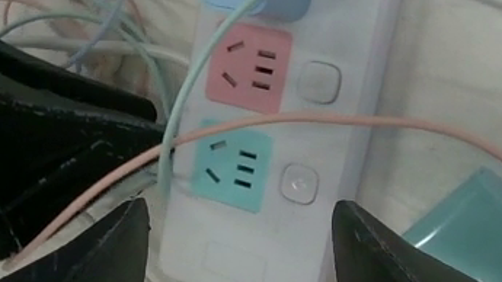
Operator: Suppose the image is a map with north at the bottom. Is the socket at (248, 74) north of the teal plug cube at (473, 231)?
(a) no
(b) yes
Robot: a
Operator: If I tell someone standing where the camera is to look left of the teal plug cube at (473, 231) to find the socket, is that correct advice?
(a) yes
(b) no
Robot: a
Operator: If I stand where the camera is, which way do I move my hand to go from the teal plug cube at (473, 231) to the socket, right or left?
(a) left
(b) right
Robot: a
